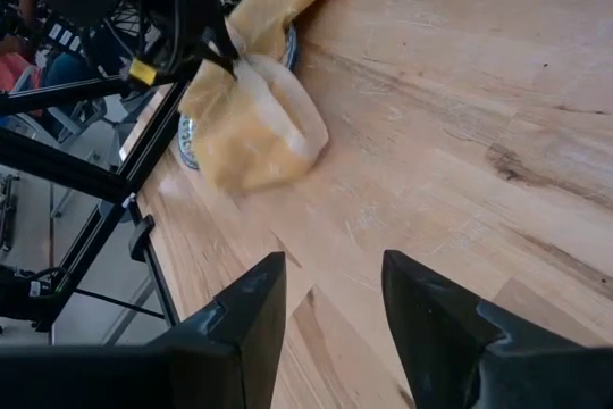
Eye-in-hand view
Quick one: lateral offset from the jaws to the bunched cloth at column 254, row 119, in cm? Format: JSON Use signs: + is right. Answer: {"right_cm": -5.6}
how much further forward from the fingertips to the bunched cloth at column 254, row 119
(Unit: cm) Format: JSON Answer: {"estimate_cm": 24.3}
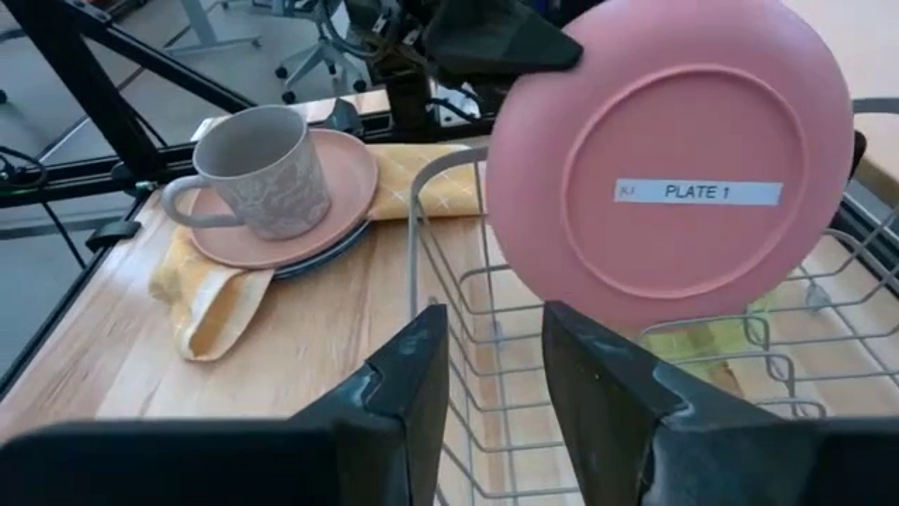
Quick one: lateral offset from the jaws to the yellow cloth at column 211, row 287, in cm? Format: JSON Count right as positive. Answer: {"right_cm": -21.3}
how much further forward from the fingertips to the blue-green plate at column 322, row 260
(Unit: cm) Format: JSON Answer: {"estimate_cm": 30.1}
